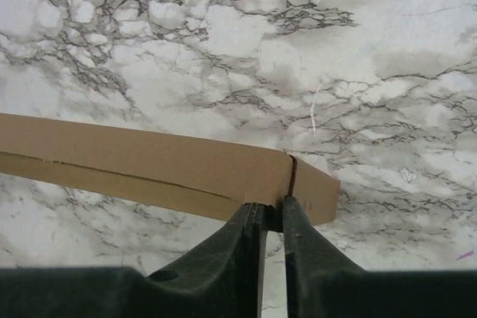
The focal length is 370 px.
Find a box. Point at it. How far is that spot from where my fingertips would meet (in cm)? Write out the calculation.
Where the fingertips would meet: at (273, 205), depth ≈ 14.9 cm
Box: at (189, 175), depth ≈ 15.6 cm
Forward = object depth - fingertip depth = 15.6 - 14.9 = 0.7 cm
Right of the fingertips ≈ -3.5 cm
Down from the fingertips ≈ -1.2 cm
Straight-line distance = √(forward² + right² + down²) = √(0.7² + (-3.5)² + (-1.2)²) = 3.8 cm
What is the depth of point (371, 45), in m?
0.27
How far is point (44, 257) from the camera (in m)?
0.35
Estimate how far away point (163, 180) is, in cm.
15.7
